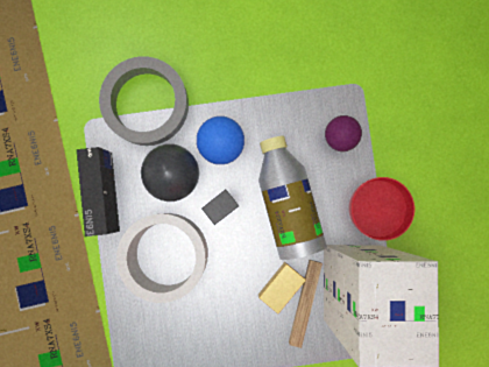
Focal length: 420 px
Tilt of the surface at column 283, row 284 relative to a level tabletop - 0°
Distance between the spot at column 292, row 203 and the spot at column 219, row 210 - 80 mm
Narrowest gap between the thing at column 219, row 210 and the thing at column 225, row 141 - 29 mm
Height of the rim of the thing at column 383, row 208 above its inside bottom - 18 mm
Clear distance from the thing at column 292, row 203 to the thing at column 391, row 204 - 40 mm
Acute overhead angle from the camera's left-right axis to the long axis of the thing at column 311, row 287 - 76°
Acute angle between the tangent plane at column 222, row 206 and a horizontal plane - 0°
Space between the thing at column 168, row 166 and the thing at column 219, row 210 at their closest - 22 mm
